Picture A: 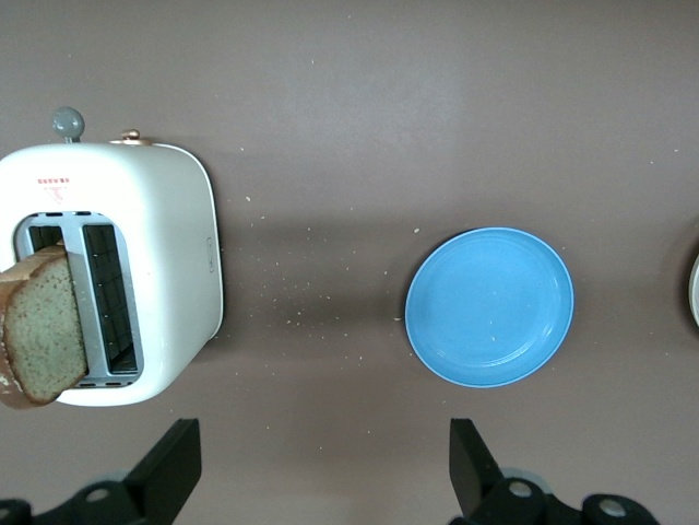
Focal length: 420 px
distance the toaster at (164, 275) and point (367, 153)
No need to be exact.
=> 25 cm.
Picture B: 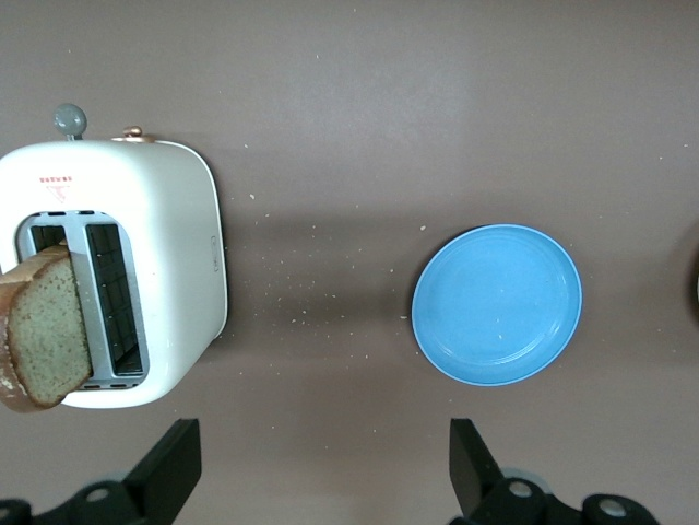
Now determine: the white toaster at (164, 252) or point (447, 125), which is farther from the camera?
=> Point (447, 125).
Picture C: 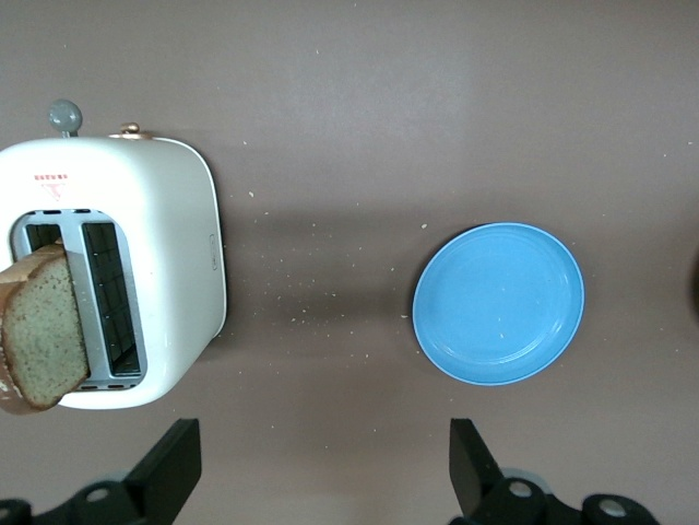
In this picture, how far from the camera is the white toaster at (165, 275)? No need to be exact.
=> 33 cm.
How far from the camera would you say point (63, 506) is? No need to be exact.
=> 10 cm.
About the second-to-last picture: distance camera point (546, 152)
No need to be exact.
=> 47 cm.
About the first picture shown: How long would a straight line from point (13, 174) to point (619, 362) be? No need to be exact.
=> 67 cm.
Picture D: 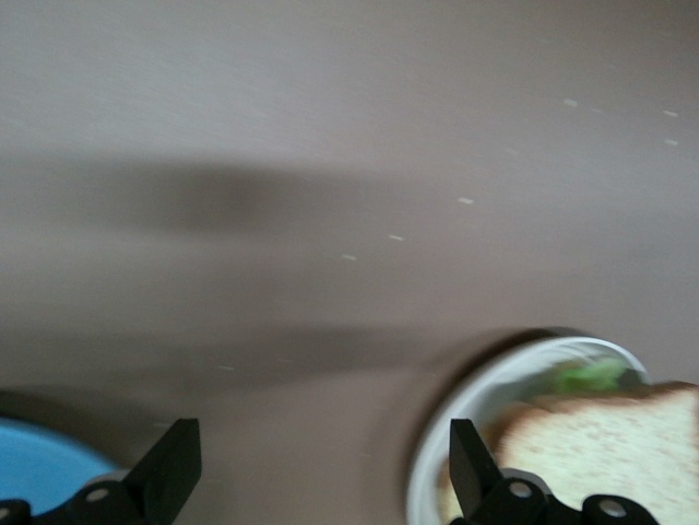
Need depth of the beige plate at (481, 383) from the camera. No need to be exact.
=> 28 cm.
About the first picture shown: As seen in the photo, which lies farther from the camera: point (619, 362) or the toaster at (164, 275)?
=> Point (619, 362).
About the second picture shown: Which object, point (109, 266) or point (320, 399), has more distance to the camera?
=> Point (320, 399).
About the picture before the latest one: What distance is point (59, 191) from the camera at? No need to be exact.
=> 30 cm.
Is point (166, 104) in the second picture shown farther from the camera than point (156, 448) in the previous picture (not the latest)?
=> Yes.
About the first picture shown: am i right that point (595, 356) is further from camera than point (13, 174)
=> Yes.
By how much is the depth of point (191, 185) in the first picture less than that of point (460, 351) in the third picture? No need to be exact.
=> 10 cm.
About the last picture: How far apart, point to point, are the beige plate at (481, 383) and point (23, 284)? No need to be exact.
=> 26 cm.
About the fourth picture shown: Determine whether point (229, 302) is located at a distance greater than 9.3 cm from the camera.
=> Yes.
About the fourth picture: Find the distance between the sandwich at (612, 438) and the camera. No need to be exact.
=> 26 cm.
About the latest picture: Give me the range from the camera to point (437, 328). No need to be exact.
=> 27 cm.
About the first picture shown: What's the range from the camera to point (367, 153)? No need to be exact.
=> 47 cm.
